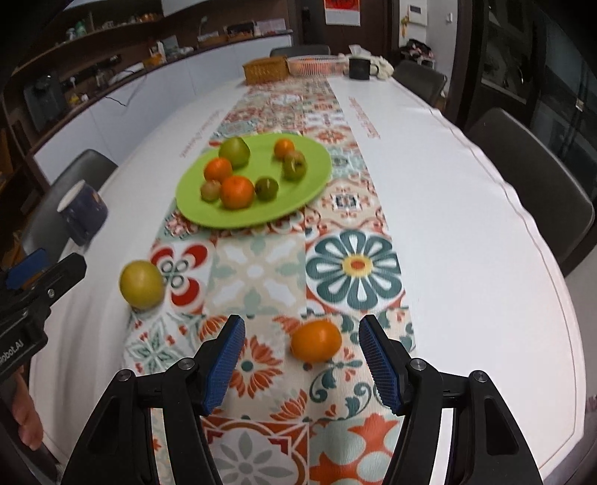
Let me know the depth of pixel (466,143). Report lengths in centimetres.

36.3

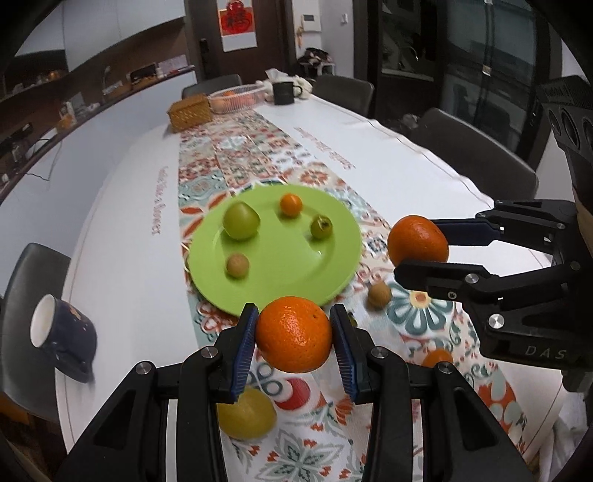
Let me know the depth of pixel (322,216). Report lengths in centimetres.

28.2

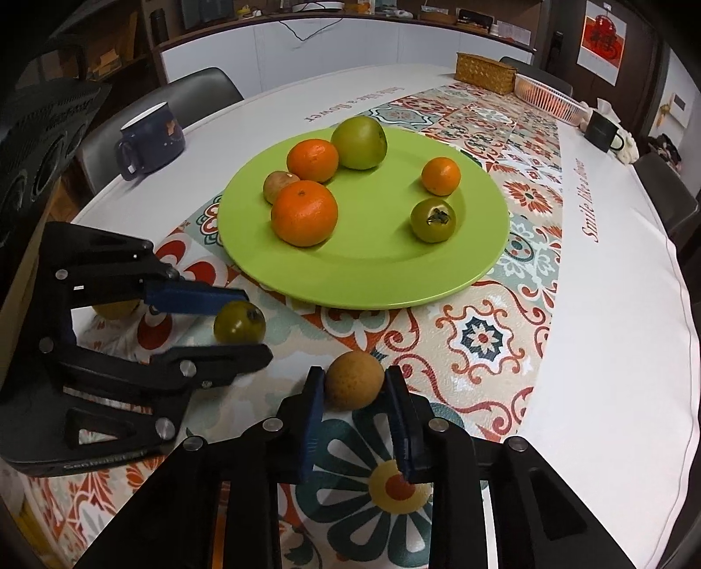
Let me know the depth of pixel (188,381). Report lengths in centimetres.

8.5

